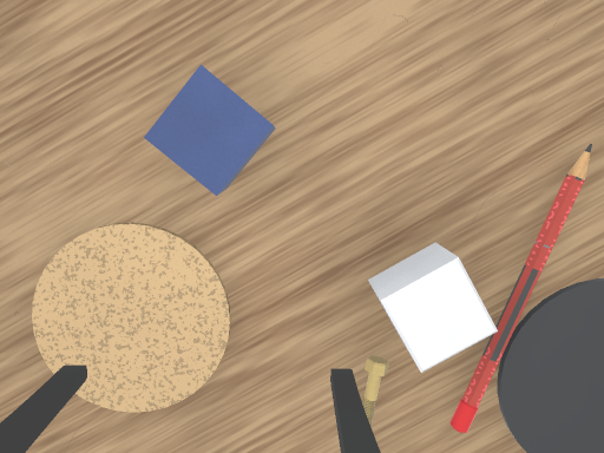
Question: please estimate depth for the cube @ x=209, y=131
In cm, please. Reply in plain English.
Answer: The distance between the lens and the cube @ x=209, y=131 is 19.6 centimeters.

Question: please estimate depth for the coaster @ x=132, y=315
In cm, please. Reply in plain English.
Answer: Seen from the camera, the coaster @ x=132, y=315 lies at a depth of 23.7 centimeters.

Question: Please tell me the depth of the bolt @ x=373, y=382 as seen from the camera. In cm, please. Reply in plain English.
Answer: The z-distance from the camera to the bolt @ x=373, y=382 is 24.2 centimeters.

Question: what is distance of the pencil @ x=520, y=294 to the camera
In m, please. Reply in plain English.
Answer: Measured from the camera, the pencil @ x=520, y=294 is 0.237 meters away.

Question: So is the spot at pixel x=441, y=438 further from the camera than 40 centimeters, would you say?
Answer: No

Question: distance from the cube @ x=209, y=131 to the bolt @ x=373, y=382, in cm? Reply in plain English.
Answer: The straight-line distance between the cube @ x=209, y=131 and the bolt @ x=373, y=382 is 13.4 centimeters.

